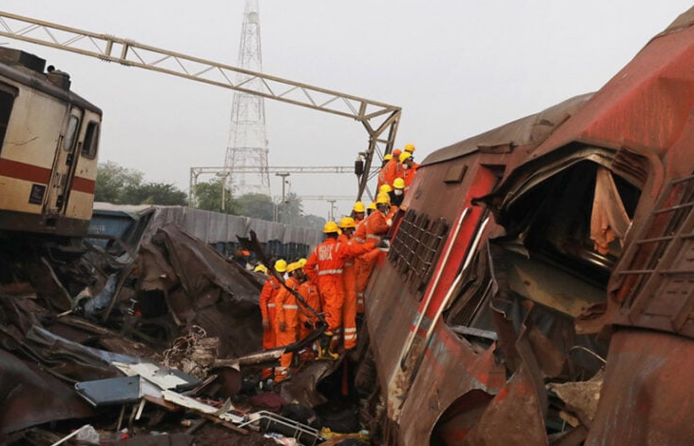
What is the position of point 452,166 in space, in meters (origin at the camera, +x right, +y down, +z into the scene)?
(0.90, -0.48, 5.61)

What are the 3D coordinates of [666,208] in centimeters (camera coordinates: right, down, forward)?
(99, -4, 205)

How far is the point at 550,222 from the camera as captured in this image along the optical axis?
11.6 ft

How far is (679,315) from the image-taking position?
1.64 meters

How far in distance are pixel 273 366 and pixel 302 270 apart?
6.81ft

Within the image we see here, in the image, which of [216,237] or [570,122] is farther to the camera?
[216,237]

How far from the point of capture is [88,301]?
10419 millimetres

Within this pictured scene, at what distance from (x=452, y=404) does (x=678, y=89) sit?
1.52 metres

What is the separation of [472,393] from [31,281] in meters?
9.41

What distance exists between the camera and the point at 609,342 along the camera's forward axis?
2.05 m

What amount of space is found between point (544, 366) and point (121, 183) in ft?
169

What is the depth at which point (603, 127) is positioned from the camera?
2.54m

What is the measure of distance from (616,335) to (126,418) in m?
5.44

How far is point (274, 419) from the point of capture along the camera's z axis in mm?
6117

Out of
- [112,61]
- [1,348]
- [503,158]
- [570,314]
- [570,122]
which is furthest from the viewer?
[112,61]

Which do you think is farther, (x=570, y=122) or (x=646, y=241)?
(x=570, y=122)

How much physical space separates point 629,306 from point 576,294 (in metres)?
1.84

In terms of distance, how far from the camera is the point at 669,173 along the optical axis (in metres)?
2.15

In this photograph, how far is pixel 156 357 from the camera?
29.3ft

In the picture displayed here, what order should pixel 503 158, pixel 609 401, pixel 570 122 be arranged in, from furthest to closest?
pixel 503 158 > pixel 570 122 > pixel 609 401

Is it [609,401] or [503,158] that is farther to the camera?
[503,158]

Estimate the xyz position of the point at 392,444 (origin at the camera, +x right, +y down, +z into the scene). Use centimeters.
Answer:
(28, 138, 408)

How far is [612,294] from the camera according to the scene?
2.10 meters
